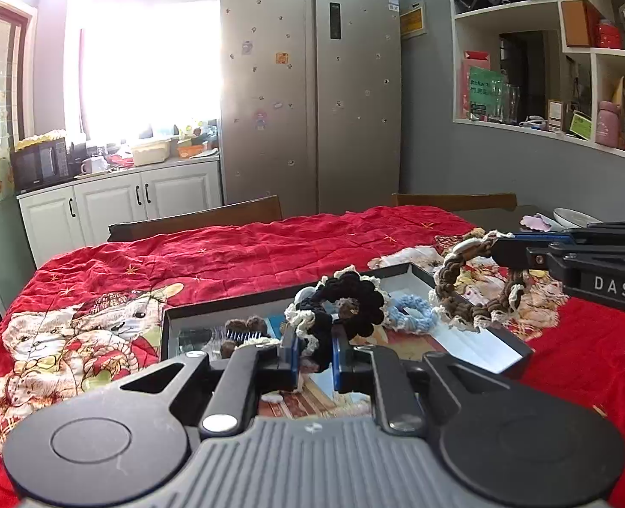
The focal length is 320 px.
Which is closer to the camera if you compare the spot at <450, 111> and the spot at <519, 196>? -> The spot at <519, 196>
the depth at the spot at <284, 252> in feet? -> 2 ft
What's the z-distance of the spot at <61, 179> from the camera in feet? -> 5 ft
